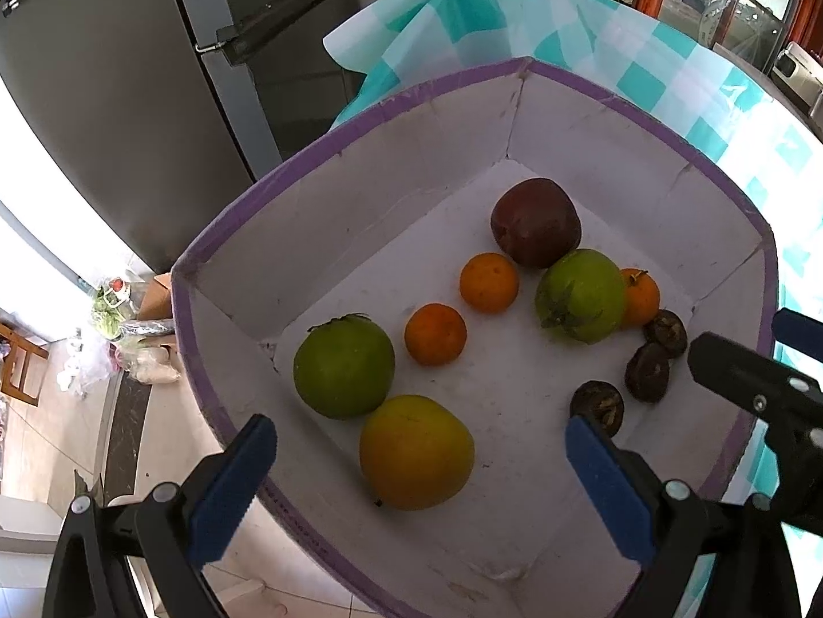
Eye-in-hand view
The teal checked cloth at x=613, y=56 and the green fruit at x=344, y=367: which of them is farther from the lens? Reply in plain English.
Ranking the teal checked cloth at x=613, y=56 and the green fruit at x=344, y=367 by depth, the farther comes out as the teal checked cloth.
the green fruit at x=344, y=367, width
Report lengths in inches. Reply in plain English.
The green fruit at x=344, y=367 is roughly 2.3 in across.
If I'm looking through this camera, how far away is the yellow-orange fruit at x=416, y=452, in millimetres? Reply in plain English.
The depth of the yellow-orange fruit at x=416, y=452 is 158 mm.
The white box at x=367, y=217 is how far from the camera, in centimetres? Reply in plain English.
Relative to the camera, the white box at x=367, y=217 sits at a depth of 23.5 cm.
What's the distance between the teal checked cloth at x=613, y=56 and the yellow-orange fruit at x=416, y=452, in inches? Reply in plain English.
Going straight from the teal checked cloth at x=613, y=56 to the yellow-orange fruit at x=416, y=452 covers 19.0 in.
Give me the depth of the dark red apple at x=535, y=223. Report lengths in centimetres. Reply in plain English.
From where the picture was taken, the dark red apple at x=535, y=223 is about 22.1 cm away.
